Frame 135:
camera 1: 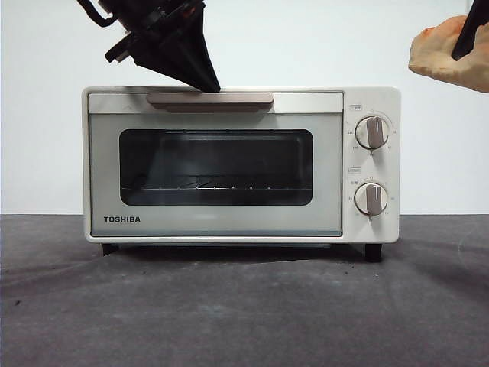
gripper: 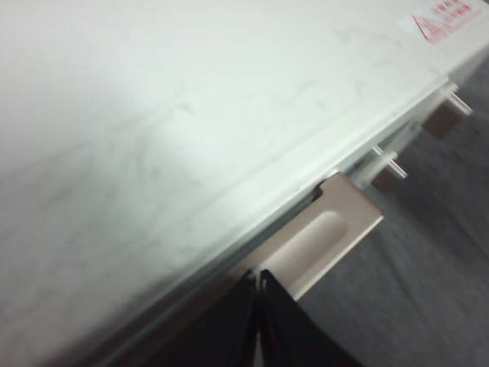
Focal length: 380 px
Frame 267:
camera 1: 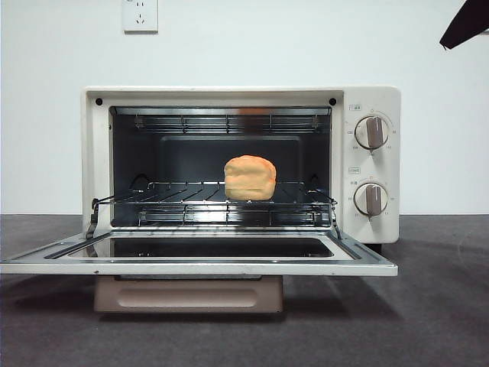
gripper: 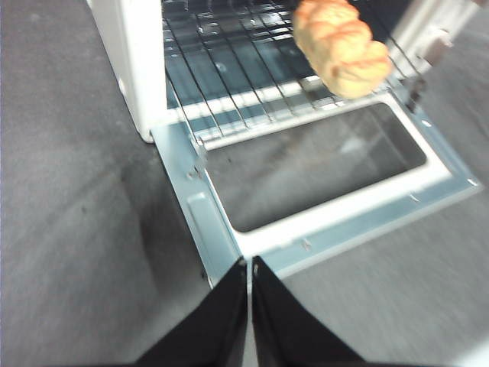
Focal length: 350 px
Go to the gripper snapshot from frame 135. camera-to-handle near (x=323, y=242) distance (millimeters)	138
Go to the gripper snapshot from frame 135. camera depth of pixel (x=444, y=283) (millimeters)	347
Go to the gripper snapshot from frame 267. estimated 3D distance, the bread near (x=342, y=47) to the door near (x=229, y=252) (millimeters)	201
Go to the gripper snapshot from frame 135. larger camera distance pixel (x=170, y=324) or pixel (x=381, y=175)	pixel (x=381, y=175)
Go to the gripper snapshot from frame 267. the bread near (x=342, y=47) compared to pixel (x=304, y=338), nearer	pixel (x=304, y=338)
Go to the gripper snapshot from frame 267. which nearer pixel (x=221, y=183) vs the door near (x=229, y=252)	door near (x=229, y=252)
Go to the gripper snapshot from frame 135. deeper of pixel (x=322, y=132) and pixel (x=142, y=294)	pixel (x=322, y=132)
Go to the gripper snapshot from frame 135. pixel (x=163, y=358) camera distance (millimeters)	77
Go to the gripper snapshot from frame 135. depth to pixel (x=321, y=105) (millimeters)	151
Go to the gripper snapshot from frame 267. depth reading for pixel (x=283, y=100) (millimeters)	366
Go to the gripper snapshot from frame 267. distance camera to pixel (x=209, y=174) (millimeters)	351
